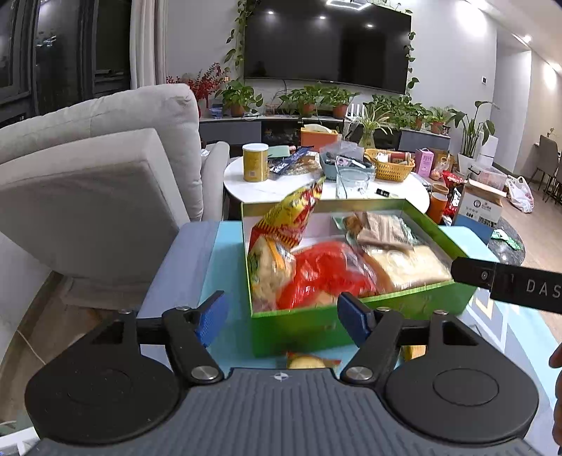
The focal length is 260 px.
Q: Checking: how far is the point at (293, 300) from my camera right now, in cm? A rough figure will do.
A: 24
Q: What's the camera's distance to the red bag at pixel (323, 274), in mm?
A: 258
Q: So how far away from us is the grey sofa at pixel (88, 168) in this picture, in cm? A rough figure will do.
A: 30
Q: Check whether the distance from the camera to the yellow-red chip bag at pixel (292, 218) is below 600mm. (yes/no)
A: Yes
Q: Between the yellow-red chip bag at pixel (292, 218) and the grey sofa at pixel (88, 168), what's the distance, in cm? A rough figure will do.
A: 31
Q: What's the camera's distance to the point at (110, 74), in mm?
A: 1341
